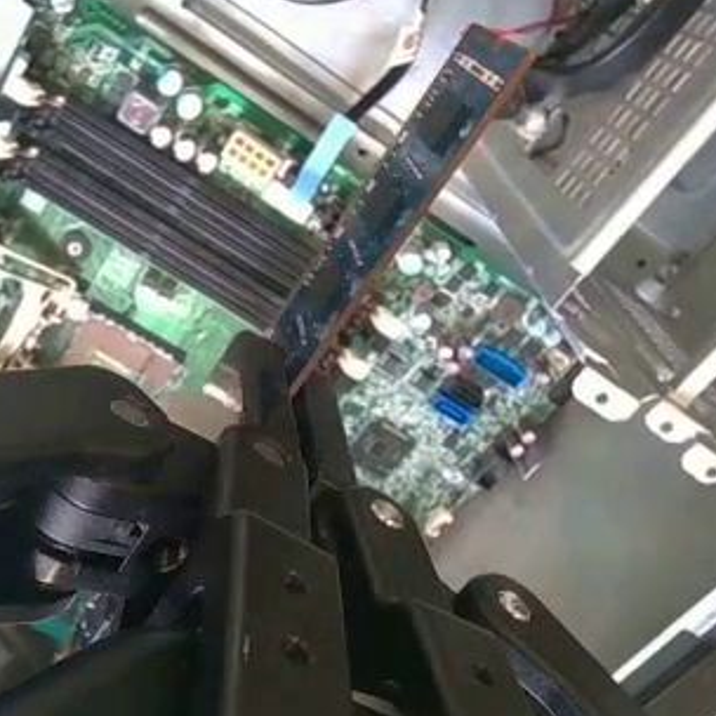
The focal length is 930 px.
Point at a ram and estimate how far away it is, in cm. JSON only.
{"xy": [396, 201], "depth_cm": 14.0}
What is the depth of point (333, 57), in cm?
32.6
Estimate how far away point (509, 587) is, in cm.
12.2
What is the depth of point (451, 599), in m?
0.116
